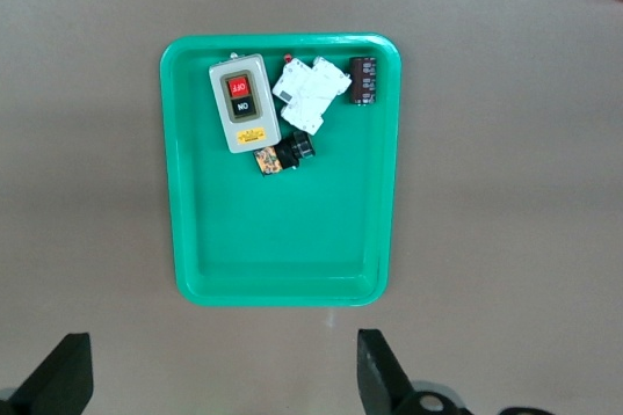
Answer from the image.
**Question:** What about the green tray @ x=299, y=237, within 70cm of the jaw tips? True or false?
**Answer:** True.

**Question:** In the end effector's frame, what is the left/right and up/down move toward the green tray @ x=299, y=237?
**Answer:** Right 6.6cm and down 5.9cm.

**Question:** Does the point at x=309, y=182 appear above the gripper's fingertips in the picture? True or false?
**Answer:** True.

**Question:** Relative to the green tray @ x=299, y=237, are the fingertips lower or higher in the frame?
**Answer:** Lower.

